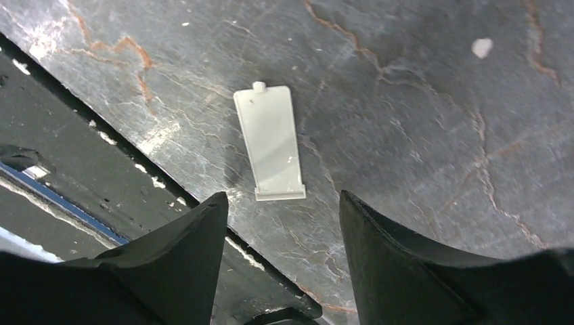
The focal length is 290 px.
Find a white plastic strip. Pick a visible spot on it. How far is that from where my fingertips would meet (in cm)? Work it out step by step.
Where the fingertips would meet: pixel (282, 197), depth: about 14.9 cm
White plastic strip: pixel (264, 105), depth: about 12.6 cm
Forward = object depth - fingertip depth = 12.6 - 14.9 = -2.3 cm
Right of the fingertips: about -0.8 cm
Down from the fingertips: about -4.2 cm
Total distance = sqrt(forward^2 + right^2 + down^2) = sqrt((-2.3)^2 + (-0.8)^2 + (-4.2)^2) = 4.9 cm
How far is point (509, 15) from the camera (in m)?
0.100
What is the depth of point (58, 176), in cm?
15.7
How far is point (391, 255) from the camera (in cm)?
7.5
